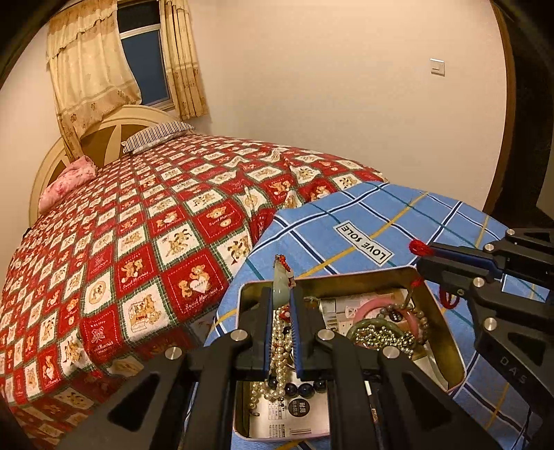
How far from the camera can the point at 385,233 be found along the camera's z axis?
31.3 centimetres

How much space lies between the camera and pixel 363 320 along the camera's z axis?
0.18 meters

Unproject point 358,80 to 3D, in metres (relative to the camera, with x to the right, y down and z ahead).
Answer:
(0.514, -1.030, 1.029)

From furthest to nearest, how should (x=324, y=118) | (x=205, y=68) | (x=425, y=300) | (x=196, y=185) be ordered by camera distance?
(x=205, y=68) → (x=324, y=118) → (x=196, y=185) → (x=425, y=300)

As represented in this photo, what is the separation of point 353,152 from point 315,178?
1.13m

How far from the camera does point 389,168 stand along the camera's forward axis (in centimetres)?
123.9

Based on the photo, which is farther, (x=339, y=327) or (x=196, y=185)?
(x=196, y=185)

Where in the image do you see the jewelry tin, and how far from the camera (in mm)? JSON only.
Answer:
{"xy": [447, 332], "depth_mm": 140}

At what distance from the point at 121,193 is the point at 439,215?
99.7cm

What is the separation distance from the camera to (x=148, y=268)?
30.8cm

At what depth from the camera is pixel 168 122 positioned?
1.54 meters

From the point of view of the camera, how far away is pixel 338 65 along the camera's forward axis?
3.449 feet

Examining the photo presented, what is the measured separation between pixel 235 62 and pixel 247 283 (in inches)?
96.34

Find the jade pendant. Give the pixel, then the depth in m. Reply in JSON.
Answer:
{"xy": [282, 289], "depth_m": 0.121}

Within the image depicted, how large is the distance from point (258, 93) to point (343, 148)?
1057mm

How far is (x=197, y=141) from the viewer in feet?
3.72

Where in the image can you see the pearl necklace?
[279, 346]

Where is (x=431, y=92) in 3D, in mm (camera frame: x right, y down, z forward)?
(848, -814, 745)

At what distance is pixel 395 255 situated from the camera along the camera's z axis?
0.913 feet

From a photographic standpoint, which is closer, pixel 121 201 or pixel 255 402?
pixel 255 402
